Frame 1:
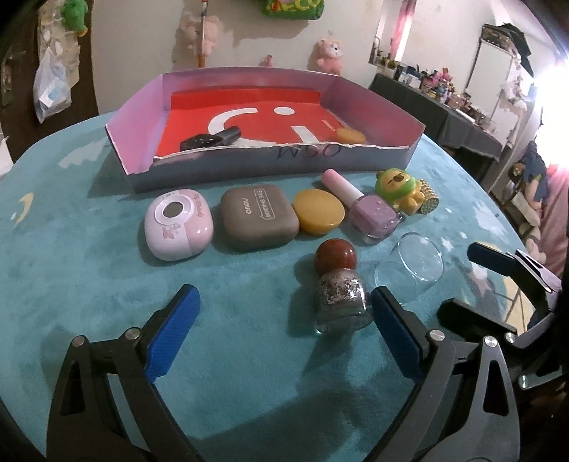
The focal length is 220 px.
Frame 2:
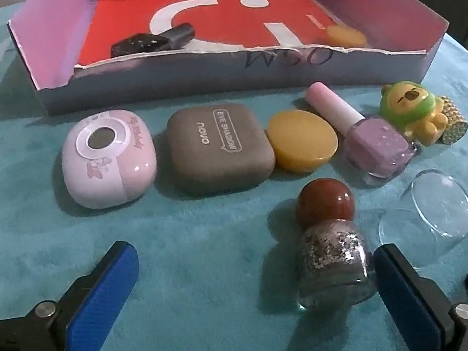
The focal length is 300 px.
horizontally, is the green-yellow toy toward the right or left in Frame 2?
Right

